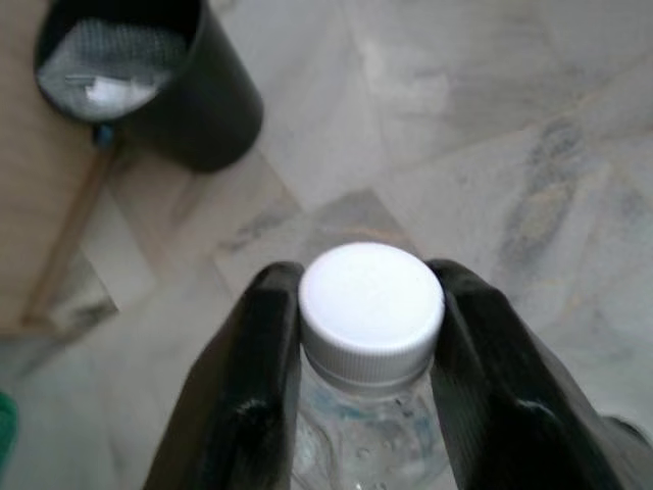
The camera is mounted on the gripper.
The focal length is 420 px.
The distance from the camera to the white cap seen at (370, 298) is 8.0 cm.
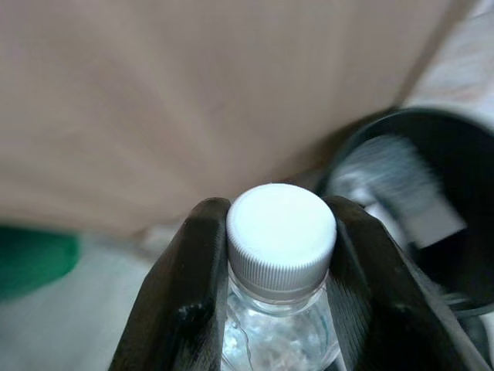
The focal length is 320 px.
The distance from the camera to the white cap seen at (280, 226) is 8.0 cm.
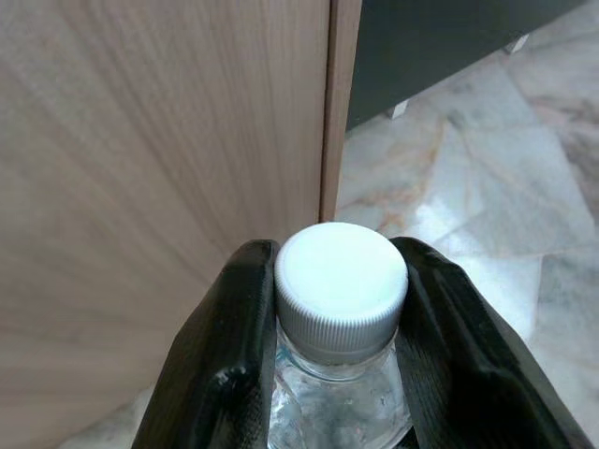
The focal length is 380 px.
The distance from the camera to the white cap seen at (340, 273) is 8.0 cm.
